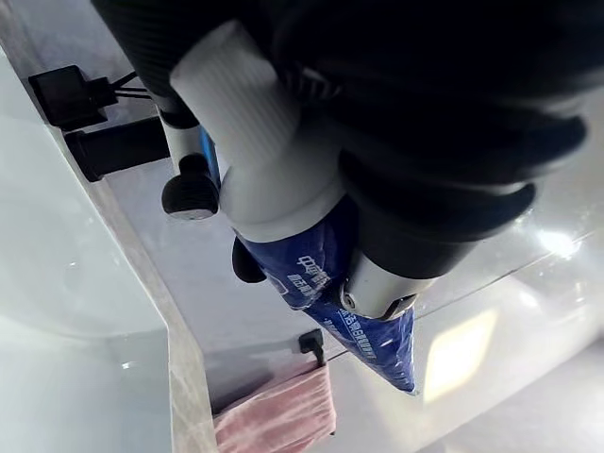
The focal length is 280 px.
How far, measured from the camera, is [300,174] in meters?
0.066

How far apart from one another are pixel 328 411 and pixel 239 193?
826 millimetres

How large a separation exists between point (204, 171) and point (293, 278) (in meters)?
0.095

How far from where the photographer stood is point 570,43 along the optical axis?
37mm

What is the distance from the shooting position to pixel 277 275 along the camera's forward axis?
8.3 centimetres

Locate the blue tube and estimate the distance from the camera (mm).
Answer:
[373,345], 114 mm

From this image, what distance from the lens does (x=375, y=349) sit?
0.117 metres

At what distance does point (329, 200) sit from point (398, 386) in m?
0.125

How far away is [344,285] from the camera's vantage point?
8.9 cm

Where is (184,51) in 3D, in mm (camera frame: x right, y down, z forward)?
(-23, -34, 53)

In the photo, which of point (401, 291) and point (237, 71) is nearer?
point (237, 71)

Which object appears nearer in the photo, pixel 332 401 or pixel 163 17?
pixel 163 17

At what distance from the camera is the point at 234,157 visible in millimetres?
65

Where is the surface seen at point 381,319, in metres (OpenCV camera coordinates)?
(0.025, 0.029, 0.097)

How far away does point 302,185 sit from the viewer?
0.067 metres

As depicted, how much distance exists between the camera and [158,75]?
2.41 inches

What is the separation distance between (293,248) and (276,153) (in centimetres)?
2.5

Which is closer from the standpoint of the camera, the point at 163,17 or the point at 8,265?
the point at 163,17
